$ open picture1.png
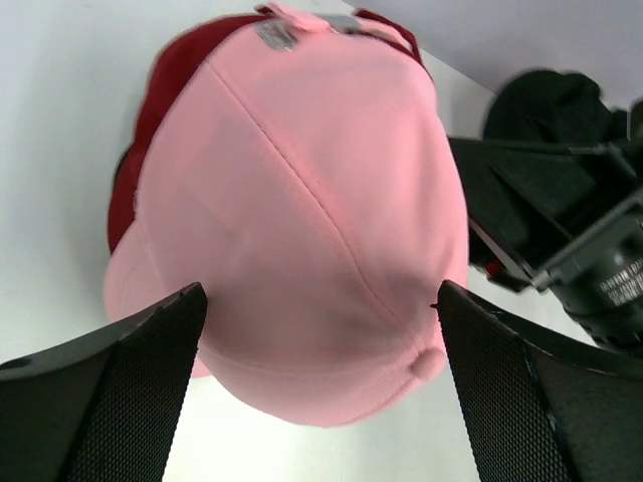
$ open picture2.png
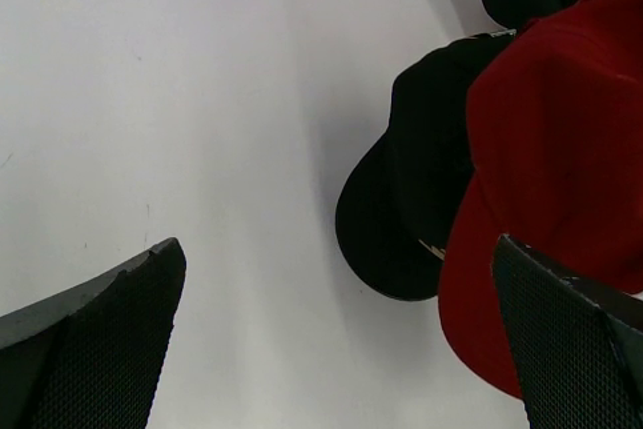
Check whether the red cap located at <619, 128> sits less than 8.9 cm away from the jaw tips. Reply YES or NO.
NO
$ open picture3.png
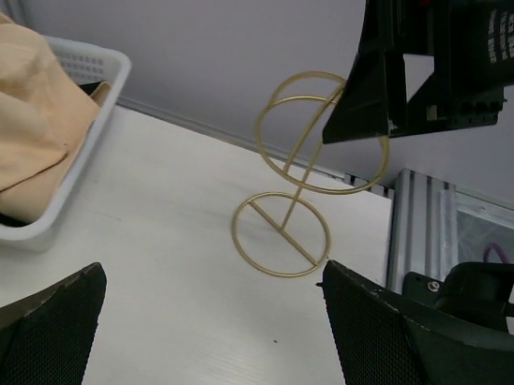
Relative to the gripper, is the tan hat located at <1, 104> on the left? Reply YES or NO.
YES
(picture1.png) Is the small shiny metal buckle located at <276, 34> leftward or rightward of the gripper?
left
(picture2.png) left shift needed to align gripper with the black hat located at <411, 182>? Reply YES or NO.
NO
